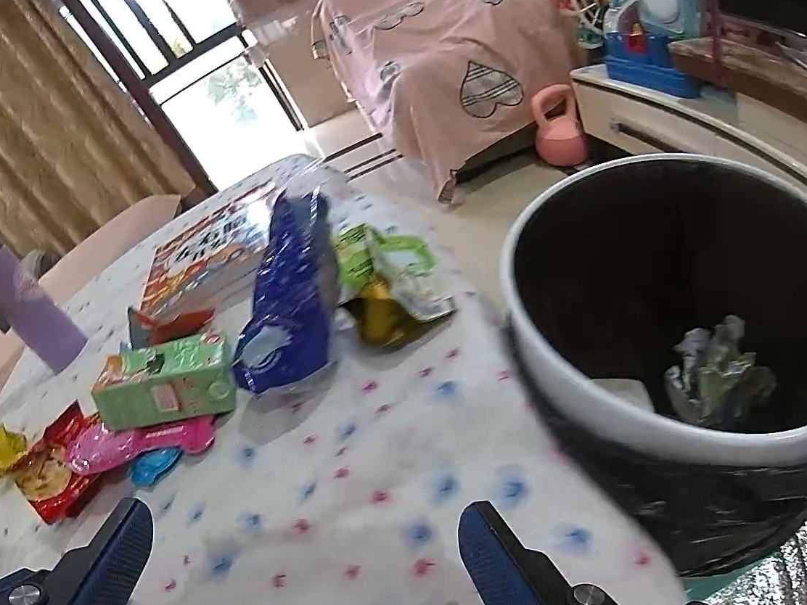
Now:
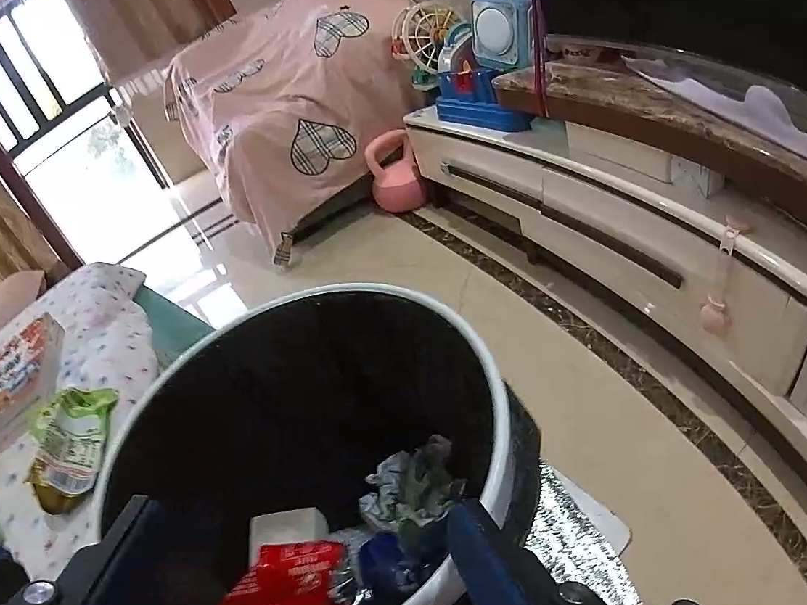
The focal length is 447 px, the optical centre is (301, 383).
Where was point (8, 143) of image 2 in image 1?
[139, 74]
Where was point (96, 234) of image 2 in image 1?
[228, 170]
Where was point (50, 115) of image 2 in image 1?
[179, 53]
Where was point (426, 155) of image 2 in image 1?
[592, 112]
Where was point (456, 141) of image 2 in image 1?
[627, 101]
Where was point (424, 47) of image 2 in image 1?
[589, 7]
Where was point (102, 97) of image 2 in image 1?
[235, 37]
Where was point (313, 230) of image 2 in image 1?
[475, 173]
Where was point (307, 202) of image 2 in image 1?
[475, 143]
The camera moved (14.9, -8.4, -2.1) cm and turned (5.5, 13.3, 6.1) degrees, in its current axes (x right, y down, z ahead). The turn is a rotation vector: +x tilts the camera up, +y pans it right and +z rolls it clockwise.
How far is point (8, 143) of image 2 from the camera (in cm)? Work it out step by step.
Match in image 1: (139, 74)
Lens distortion: too large to triangulate
Depth by eye ≈ 269.8 cm
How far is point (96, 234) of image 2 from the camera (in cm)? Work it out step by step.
Match in image 1: (228, 170)
Lens distortion: too large to triangulate
Depth by eye ≈ 307.6 cm
